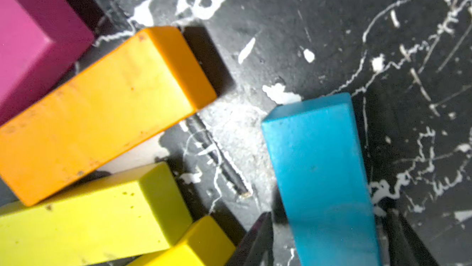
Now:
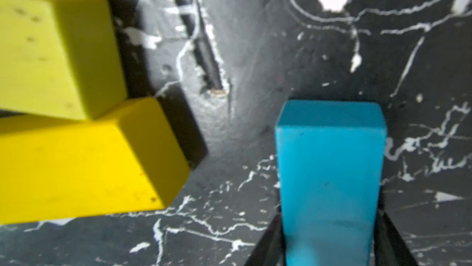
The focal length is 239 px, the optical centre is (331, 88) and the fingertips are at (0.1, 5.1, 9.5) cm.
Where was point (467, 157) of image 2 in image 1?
[460, 170]
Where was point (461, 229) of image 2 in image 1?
out of view
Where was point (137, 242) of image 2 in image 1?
out of view
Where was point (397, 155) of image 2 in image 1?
[397, 192]
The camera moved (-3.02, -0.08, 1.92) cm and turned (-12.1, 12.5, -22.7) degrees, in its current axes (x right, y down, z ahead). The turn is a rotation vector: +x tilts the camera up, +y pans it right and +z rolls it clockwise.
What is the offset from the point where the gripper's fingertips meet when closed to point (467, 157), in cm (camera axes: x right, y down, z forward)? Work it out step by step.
In image 1: (460, 170)
Lens distortion: small
Without the rotation = (460, 170) rotated by (12.1, -12.5, 22.7) degrees = (368, 142)
Parallax in x = 368 - 467 = -99 px
Pixels from centre = 368 - 331 = 37 px
Depth = (focal length * move right - pixels from centre * move ahead) / parallax = (239 * (-3.02) - 37 * 1.92) / (-99) = (-721.78 - 71.04) / (-99) = -792.82 / (-99) = 8.0 cm
Right of the camera = (x - centre x) * depth / focal length = (467 - 331) * 8.0 / 239 = 4.6 cm
Down from the camera = (y - centre y) * depth / focal length = (157 - 88) * 8.0 / 239 = 2.3 cm
From the fingertips = (right, down, depth) - fingertips = (4.6, 2.3, 8.0) - (0.1, 5.1, 9.5) = (4.5, -2.8, -1.5) cm
Between the fingers? no
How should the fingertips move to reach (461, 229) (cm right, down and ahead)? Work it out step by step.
In image 1: out of view, so can't triangulate
Estimated depth: about 9.7 cm
Right of the camera: about 5.3 cm
Down from the camera: about 5.3 cm
From the fingertips = (right, down, depth) - fingertips = (5.3, 5.3, 9.7) - (0.1, 5.1, 9.5) = (5.2, 0.2, 0.2) cm
Between the fingers? no
